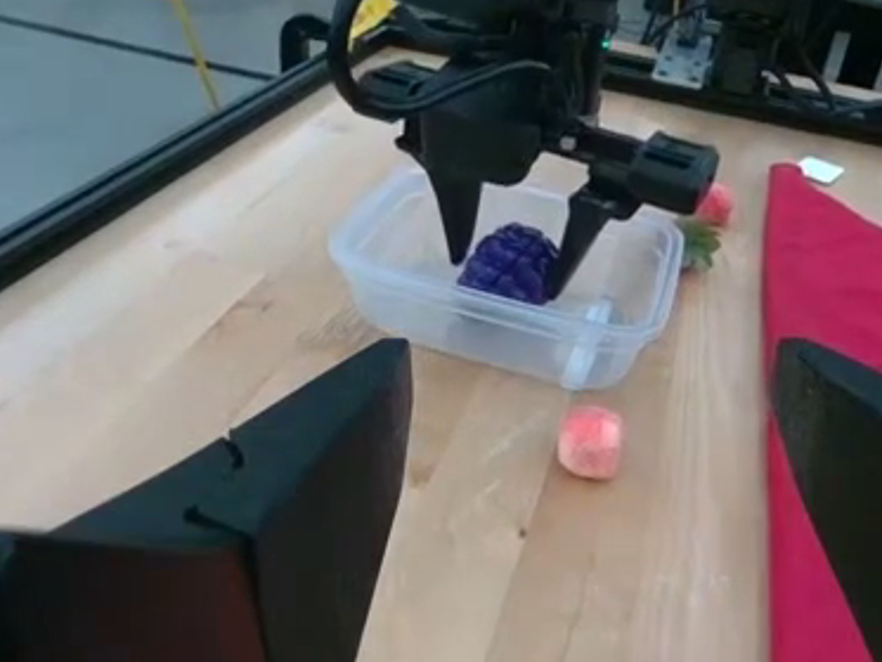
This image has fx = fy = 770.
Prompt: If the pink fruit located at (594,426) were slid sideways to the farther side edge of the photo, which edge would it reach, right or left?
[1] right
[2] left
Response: [2]

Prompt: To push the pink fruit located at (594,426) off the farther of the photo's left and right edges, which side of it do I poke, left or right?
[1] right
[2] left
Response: [1]

